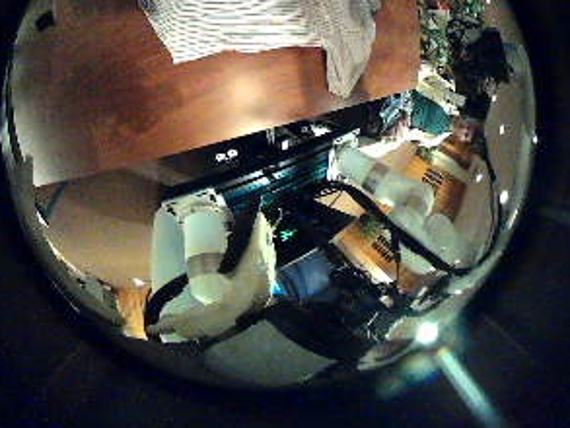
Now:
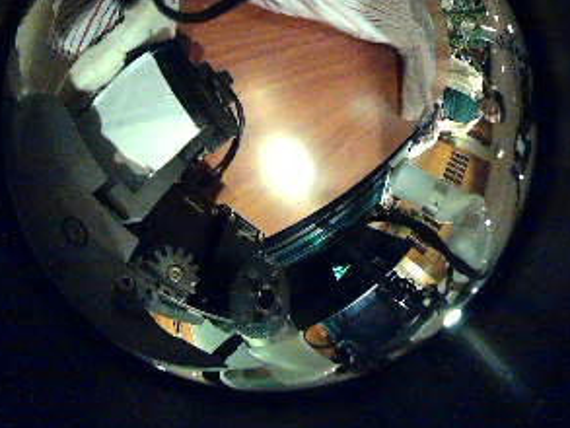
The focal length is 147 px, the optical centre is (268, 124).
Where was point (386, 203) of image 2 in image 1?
[330, 176]
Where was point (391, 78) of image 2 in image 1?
[306, 60]
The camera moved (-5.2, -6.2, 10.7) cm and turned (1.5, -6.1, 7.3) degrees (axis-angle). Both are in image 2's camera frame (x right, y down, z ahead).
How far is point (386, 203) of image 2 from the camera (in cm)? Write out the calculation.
Match in image 1: (330, 176)
Lens distortion: too large to triangulate
Estimated depth ≈ 32.3 cm
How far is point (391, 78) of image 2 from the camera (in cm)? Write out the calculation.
Match in image 1: (306, 60)
Lens distortion: too large to triangulate
Estimated depth ≈ 11.7 cm
